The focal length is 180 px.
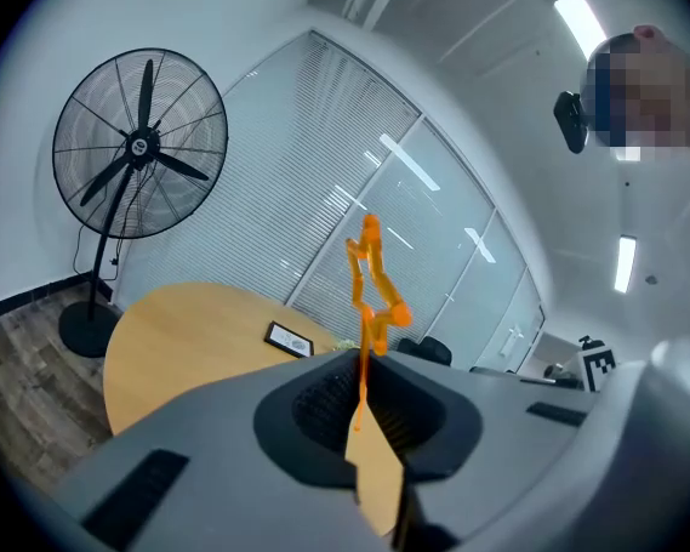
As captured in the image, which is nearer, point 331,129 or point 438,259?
point 331,129

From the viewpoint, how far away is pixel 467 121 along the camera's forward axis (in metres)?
1.070

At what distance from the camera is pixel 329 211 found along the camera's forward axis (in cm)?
103.1

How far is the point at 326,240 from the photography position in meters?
1.066

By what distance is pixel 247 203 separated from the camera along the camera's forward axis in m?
0.908

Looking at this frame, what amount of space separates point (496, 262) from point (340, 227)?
5.278ft

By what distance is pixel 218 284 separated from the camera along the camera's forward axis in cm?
73.8

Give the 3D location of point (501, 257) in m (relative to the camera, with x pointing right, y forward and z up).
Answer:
(1.598, 1.501, 0.164)

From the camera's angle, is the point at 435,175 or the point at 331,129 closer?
the point at 331,129

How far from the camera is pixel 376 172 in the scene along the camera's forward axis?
1036 millimetres

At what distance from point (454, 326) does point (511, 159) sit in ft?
6.044

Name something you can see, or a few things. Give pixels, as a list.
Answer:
- star [376, 279]

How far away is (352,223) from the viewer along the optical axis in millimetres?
1083

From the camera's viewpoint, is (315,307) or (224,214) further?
(315,307)

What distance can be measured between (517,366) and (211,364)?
4.020 meters

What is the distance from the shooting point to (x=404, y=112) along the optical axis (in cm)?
96.9

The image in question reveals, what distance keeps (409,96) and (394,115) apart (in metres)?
0.225

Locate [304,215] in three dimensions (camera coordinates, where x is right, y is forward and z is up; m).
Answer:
(-0.231, 1.002, 0.343)
